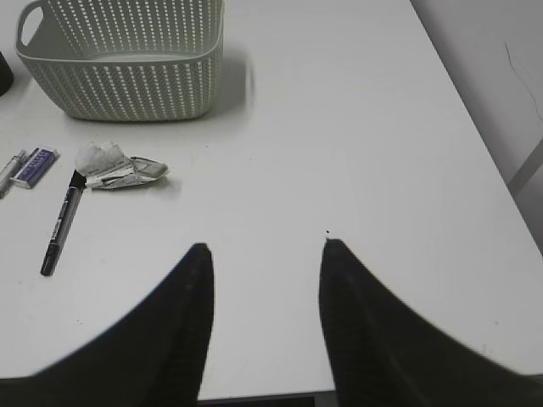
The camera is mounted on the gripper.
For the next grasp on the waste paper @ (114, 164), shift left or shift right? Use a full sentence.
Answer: The lateral correction needed for the waste paper @ (114, 164) is to the left.
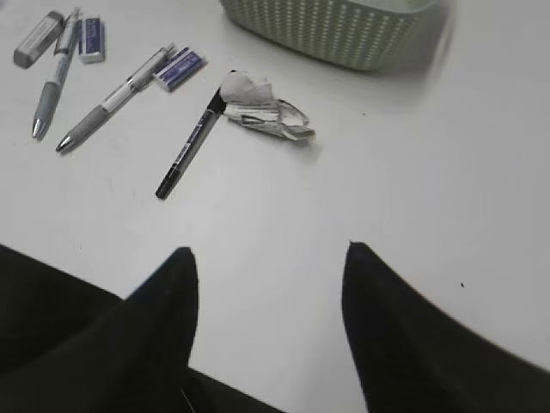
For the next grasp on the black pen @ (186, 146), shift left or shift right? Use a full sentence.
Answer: The lateral correction needed for the black pen @ (186, 146) is to the left.
